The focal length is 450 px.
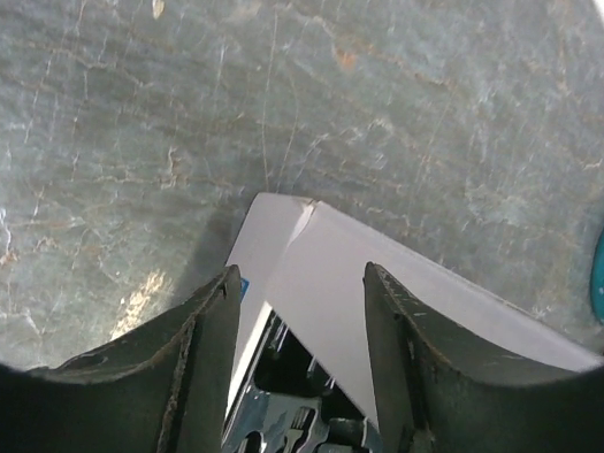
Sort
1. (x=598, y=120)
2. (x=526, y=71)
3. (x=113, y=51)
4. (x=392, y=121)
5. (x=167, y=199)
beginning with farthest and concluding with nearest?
(x=598, y=120)
(x=526, y=71)
(x=392, y=121)
(x=167, y=199)
(x=113, y=51)

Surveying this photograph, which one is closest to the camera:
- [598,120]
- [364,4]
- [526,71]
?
[364,4]

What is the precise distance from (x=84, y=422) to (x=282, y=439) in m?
0.23

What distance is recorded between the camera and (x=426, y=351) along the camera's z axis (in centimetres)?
8.0

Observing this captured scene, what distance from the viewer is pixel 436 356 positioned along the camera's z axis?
0.08 m

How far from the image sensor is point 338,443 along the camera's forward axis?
290 mm

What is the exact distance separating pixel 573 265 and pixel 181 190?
0.48 metres

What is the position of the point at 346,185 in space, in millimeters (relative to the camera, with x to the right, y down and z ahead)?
(32, -29, 322)

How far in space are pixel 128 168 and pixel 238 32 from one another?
0.10 metres

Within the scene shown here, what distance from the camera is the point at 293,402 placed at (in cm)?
26.1

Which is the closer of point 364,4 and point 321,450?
point 321,450

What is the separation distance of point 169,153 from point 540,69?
0.37 metres

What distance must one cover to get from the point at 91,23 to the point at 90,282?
0.13 metres

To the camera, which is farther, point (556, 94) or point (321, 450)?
point (556, 94)

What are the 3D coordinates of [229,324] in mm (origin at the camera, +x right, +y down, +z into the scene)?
(-20, 27, 125)

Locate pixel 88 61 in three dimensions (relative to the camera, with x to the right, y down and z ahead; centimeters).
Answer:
(-10.6, -8.2, 22.1)

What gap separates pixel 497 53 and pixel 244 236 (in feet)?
0.94

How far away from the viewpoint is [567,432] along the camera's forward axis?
0.127ft

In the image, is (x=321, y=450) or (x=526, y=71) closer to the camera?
(x=321, y=450)

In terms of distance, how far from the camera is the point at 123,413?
2.16 inches

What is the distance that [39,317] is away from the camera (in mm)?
229

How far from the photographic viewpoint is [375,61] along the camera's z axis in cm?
31.9

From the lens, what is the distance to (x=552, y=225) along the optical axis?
1.596 feet
